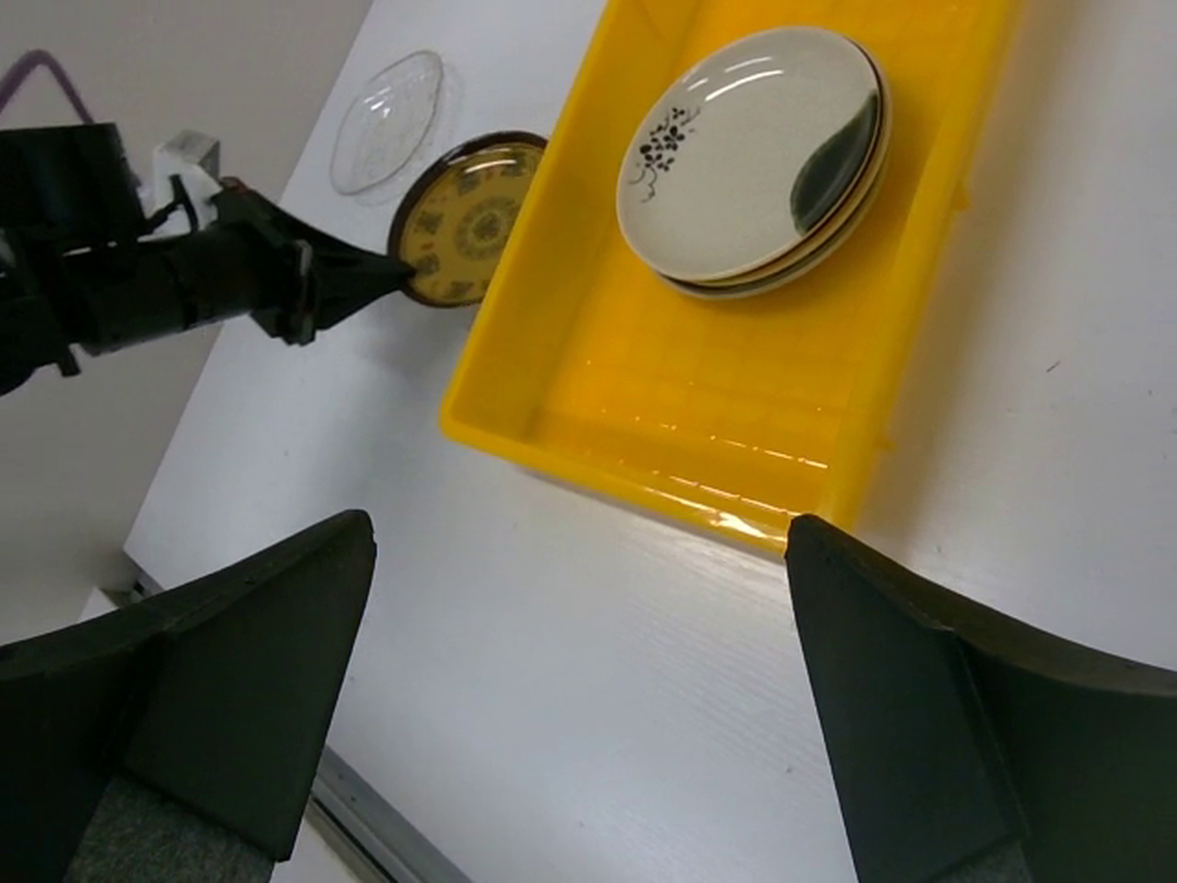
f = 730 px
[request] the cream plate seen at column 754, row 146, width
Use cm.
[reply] 14.9
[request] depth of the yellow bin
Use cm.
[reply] 38.6
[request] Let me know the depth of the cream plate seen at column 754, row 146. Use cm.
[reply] 39.6
